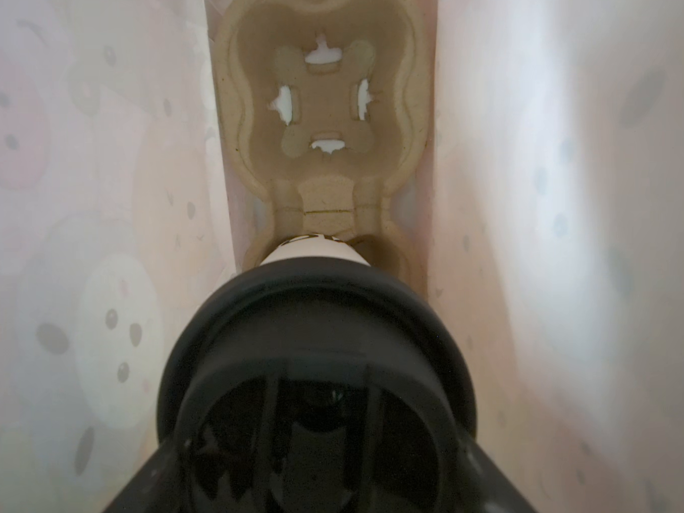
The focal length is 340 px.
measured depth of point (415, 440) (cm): 8
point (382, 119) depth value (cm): 18
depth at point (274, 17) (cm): 15
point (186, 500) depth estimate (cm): 7
